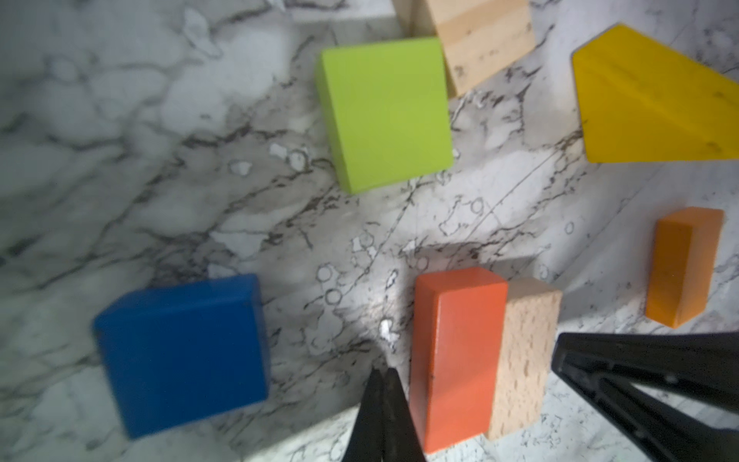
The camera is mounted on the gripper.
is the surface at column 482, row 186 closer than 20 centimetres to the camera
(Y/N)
Y
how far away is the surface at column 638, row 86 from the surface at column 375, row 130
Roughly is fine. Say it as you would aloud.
nine centimetres
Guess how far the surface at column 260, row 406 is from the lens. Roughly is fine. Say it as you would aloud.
eight centimetres
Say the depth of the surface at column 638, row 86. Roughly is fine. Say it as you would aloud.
nine centimetres
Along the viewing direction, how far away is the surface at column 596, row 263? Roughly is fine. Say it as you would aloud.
thirteen centimetres
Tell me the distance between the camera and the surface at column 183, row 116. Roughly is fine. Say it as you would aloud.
six centimetres
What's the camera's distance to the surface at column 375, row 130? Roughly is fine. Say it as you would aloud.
six centimetres
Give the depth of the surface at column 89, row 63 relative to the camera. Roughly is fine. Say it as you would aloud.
five centimetres
